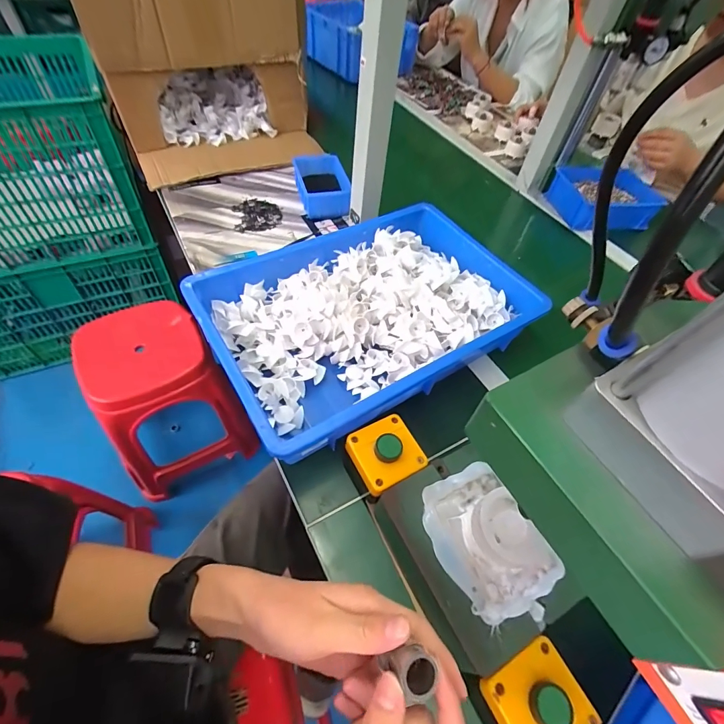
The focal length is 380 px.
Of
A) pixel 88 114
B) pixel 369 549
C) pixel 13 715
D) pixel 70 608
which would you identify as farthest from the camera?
pixel 88 114

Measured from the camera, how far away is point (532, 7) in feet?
3.63

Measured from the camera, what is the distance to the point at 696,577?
0.14 m

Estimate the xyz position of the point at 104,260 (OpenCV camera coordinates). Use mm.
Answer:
(-764, -302, 1116)

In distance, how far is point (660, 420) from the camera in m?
0.15

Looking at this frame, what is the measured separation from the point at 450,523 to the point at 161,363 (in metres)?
0.77

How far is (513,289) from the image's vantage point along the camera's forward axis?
0.58m

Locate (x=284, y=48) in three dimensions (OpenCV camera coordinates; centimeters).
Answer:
(-15.4, -62.1, 74.6)

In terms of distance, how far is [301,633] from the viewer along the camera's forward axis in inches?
9.26

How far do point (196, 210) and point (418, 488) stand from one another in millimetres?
642

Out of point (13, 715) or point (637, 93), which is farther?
point (637, 93)

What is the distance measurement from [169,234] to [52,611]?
1118mm

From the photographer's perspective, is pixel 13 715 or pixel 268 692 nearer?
pixel 13 715

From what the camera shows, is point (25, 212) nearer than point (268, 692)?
No

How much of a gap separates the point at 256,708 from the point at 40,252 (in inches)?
46.74

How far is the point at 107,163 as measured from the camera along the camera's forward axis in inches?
37.60

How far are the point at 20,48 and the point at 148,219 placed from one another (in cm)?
54.8

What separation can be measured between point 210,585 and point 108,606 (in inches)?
4.21

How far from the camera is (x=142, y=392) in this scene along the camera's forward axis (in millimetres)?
812

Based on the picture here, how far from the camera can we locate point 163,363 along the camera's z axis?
2.859ft

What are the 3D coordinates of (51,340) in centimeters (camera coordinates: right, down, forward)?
(-102.5, -7.0, 124.3)

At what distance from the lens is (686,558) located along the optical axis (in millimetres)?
146

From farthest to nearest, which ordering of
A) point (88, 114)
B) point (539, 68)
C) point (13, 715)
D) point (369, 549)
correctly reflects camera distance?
point (539, 68), point (88, 114), point (369, 549), point (13, 715)
